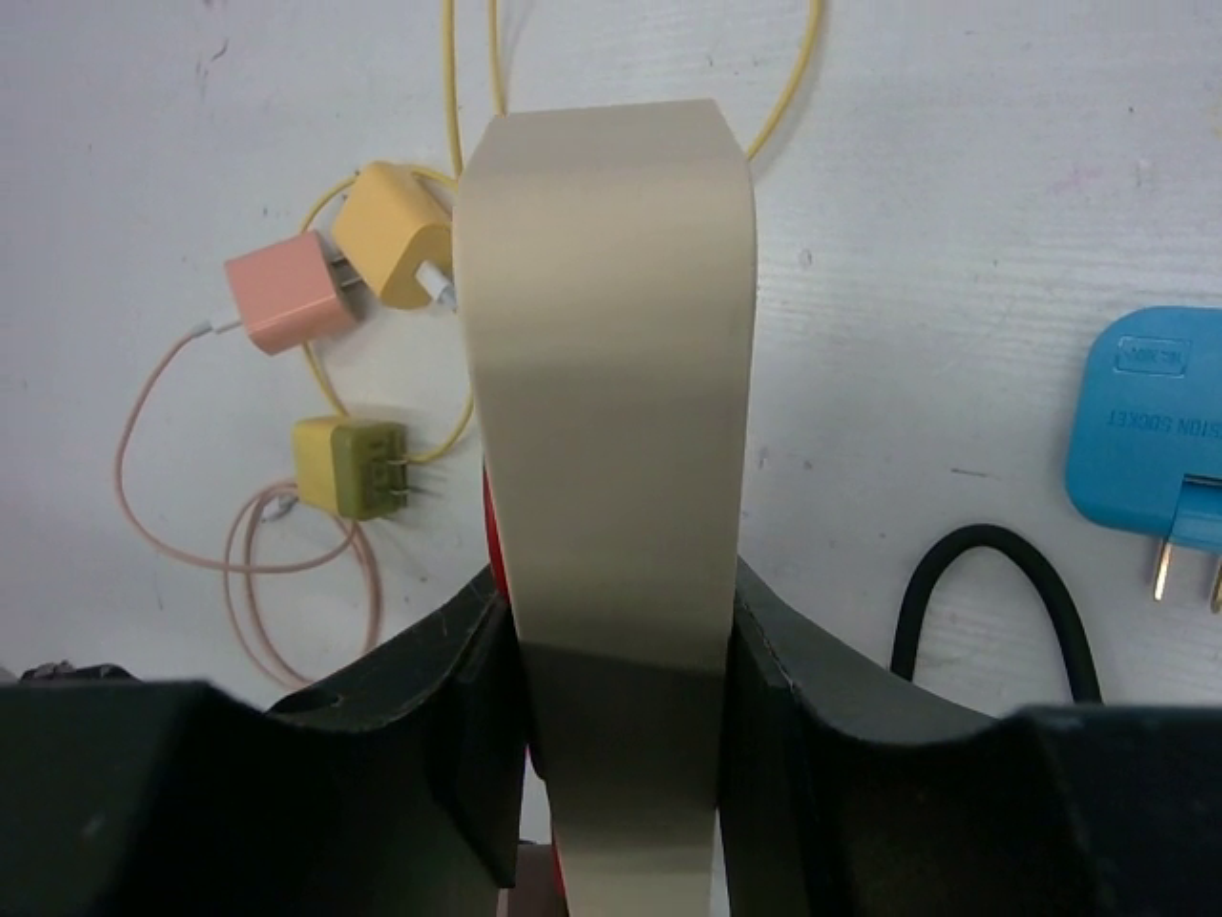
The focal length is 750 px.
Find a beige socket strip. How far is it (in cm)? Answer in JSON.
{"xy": [604, 220], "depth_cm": 7.0}
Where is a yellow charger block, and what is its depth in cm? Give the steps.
Location: (392, 228)
Edge pixels: (356, 267), (436, 203)
Apparent span = √((436 - 356)² + (267 - 203)²) = 102 px
Real span ≈ 4.2 cm
Distance from the camera = focal length × real span / apparent span = 750 × 4.2 / 102 = 30.9 cm
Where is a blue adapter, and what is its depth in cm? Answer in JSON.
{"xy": [1142, 472], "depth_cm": 18.3}
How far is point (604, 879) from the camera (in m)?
0.13
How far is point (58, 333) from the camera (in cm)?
49.3
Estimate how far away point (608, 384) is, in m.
0.08
